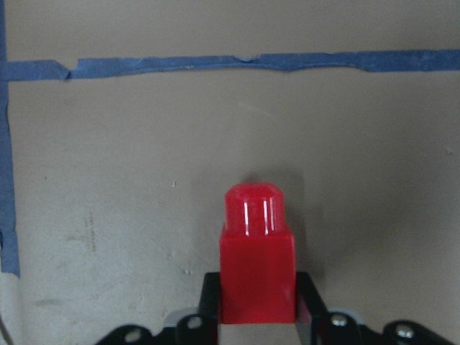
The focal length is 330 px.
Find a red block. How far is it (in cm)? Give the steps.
Pixel: (257, 256)
Opposite edges: (255, 183), (258, 322)
Size in pixels = √((258 - 255)² + (322 - 183)²) = 139 px
Actual size ≈ 5.8 cm
Depth = focal length · actual size / size in pixels = 330 · 5.8 / 139 = 13.8 cm
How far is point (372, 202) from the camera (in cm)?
16.5
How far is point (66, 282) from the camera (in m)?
0.175
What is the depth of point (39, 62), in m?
0.166
